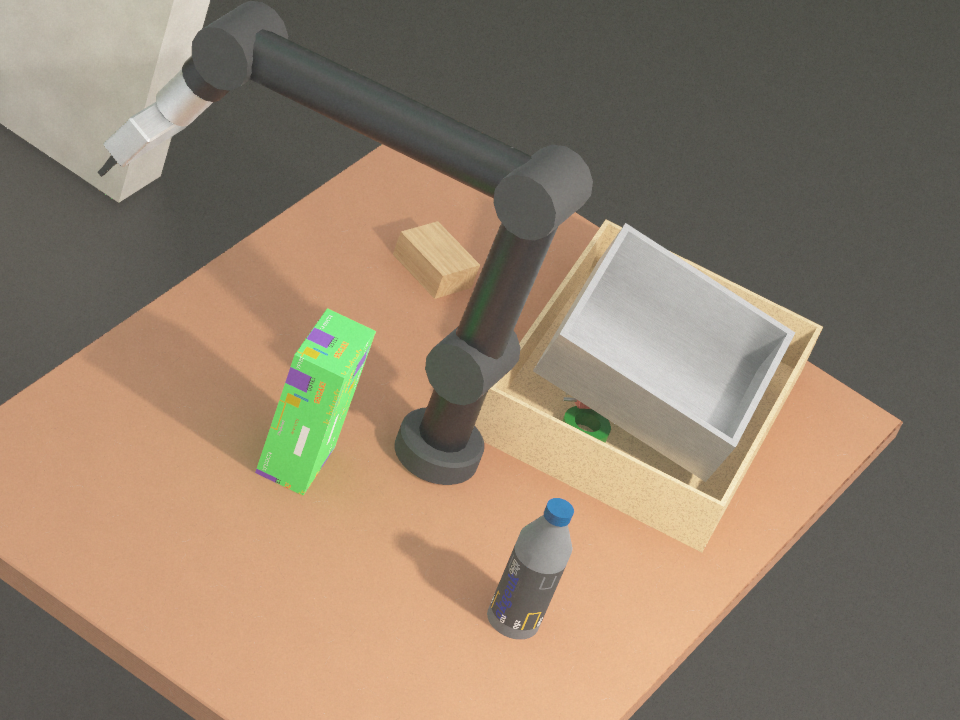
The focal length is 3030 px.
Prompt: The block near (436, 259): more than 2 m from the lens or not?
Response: yes

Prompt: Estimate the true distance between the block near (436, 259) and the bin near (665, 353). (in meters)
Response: The block near (436, 259) and the bin near (665, 353) are 0.31 m apart.

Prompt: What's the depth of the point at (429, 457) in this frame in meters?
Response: The distance from the camera to the point at (429, 457) comes out to 3.40 m.

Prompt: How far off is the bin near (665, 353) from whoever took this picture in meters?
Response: Measured from the camera, the bin near (665, 353) is 3.58 m away.

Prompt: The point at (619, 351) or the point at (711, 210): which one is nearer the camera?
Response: Weighing the point at (619, 351) against the point at (711, 210) for camera distance, the nearer is the point at (619, 351).

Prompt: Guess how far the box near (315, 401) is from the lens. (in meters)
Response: The box near (315, 401) lies at roughly 3.26 m from the camera.

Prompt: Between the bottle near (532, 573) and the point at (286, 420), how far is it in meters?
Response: Going straight from the point at (286, 420) to the bottle near (532, 573) covers 0.32 m.

